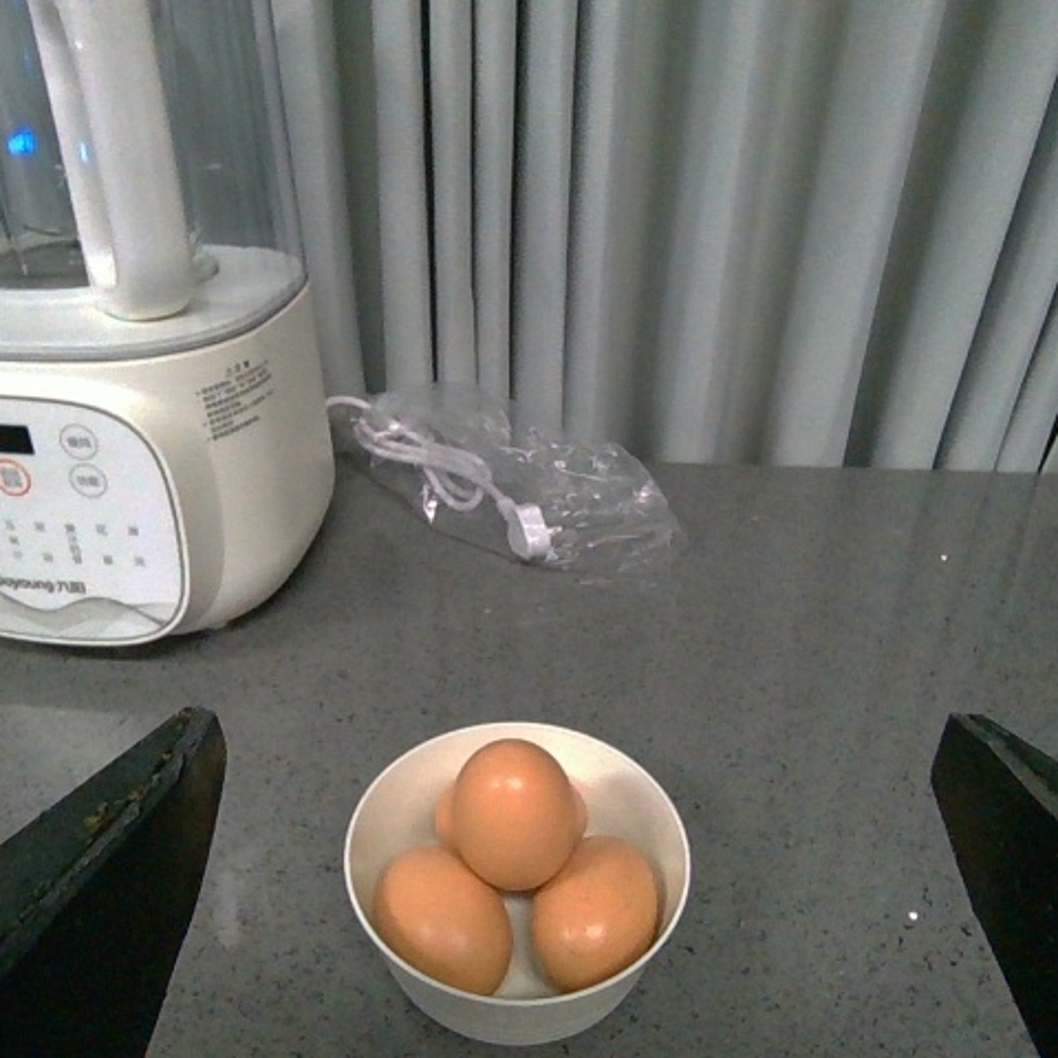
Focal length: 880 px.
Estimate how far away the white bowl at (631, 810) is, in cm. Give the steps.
Physical span ~ 11.7 cm
Edge pixels: (432, 738), (611, 1008)
Span in pixels = sqrt((611 - 432)**2 + (1008 - 738)**2) = 324 px
Distance = focal length * physical span / span in pixels = 880 * 11.7 / 324 = 31.8 cm
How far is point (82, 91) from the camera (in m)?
0.333
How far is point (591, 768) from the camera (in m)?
0.344
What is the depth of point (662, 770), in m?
0.396
